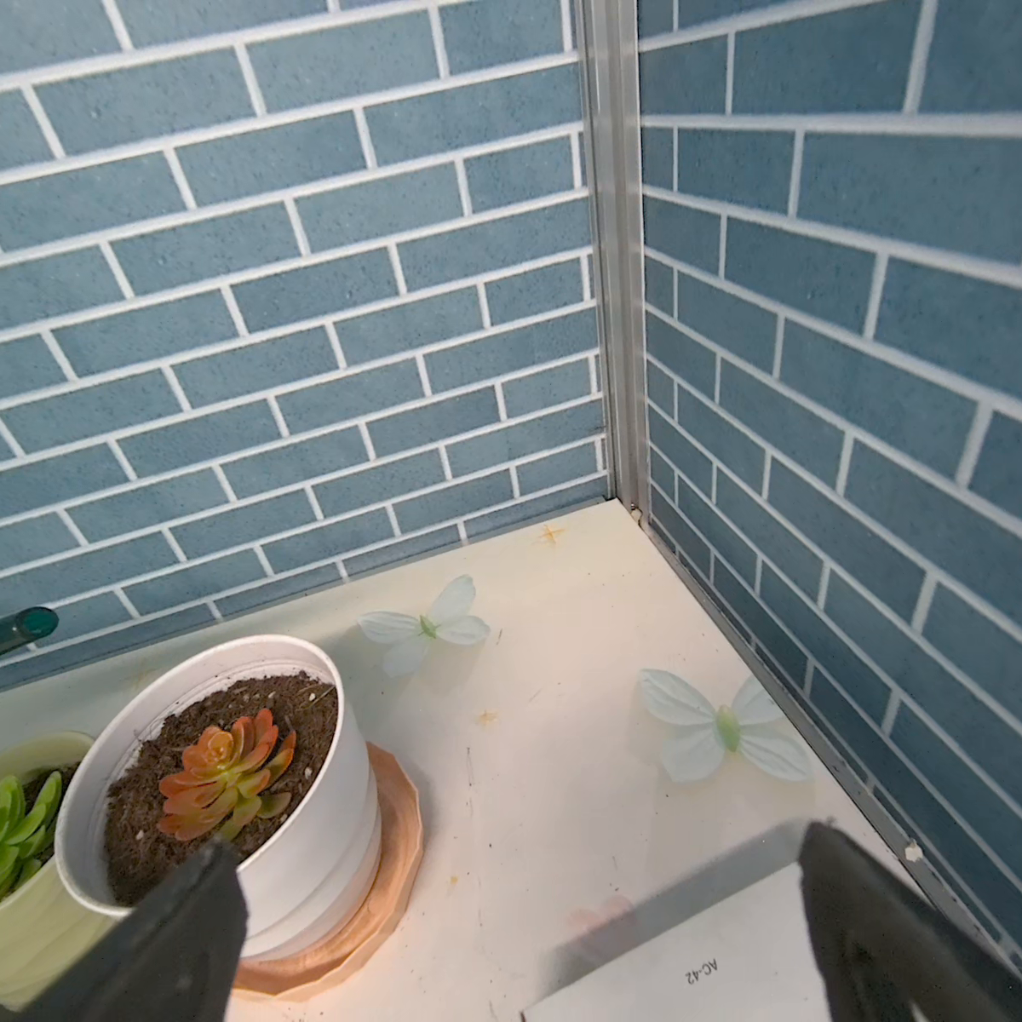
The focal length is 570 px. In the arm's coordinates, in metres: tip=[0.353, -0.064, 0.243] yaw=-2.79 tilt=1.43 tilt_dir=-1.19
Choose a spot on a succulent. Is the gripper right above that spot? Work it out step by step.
Succulent: pixel (223, 778)
Where the gripper would land: below the picture
Offset right in the picture ≈ -0.160 m
Offset up in the picture ≈ 0.110 m
Picture right, in the arm's axes = (cos(yaw), sin(yaw)) = (cos(-2.79), sin(-2.79)) = (-0.939, -0.344)
Picture up, in the arm's axes = (-sin(yaw), cos(yaw)) = (0.344, -0.939)
Move = offset right × picture right + offset up × picture up = -0.160 × (-0.939, -0.344) + 0.110 × (0.344, -0.939) = (0.188, -0.048) m
New position = tip + move = (0.353, -0.064) + (0.188, -0.048) = (0.541, -0.112) m
Distance to move = √(0.188² + (-0.048)²) = 0.194 m
Lined up (within 0.02 m)? 0.194 ≥ 0.02, so no
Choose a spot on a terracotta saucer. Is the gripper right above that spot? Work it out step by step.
Terracotta saucer: pixel (297, 977)
Where the gripper would land: below the picture
Offset right in the picture ≈ -0.151 m
Offset up in the picture ≈ 0.070 m
Picture right, in the arm's axes = (cos(yaw), sin(yaw)) = (cos(-2.79), sin(-2.79)) = (-0.939, -0.344)
Picture up, in the arm's axes = (-sin(yaw), cos(yaw)) = (0.344, -0.939)
Move = offset right × picture right + offset up × picture up = -0.151 × (-0.939, -0.344) + 0.070 × (0.344, -0.939) = (0.166, -0.014) m
New position = tip + move = (0.353, -0.064) + (0.166, -0.014) = (0.519, -0.078) m
Distance to move = √(0.166² + (-0.014)²) = 0.167 m
Lined up (within 0.02 m)? 0.167 ≥ 0.02, so no
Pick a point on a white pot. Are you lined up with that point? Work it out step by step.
White pot: pixel (308, 875)
Where the gripper would land: below the picture
Offset right in the picture ≈ -0.118 m
Offset up in the picture ≈ 0.077 m
Picture right, in the arm's axes = (cos(yaw), sin(yaw)) = (cos(-2.79), sin(-2.79)) = (-0.939, -0.344)
Picture up, in the arm's axes = (-sin(yaw), cos(yaw)) = (0.344, -0.939)
Move = offset right × picture right + offset up × picture up = -0.118 × (-0.939, -0.344) + 0.077 × (0.344, -0.939) = (0.137, -0.032) m
New position = tip + move = (0.353, -0.064) + (0.137, -0.032) = (0.490, -0.096) m
Distance to move = √(0.137² + (-0.032)²) = 0.141 m
Lined up (within 0.02 m)? 0.141 ≥ 0.02, so no
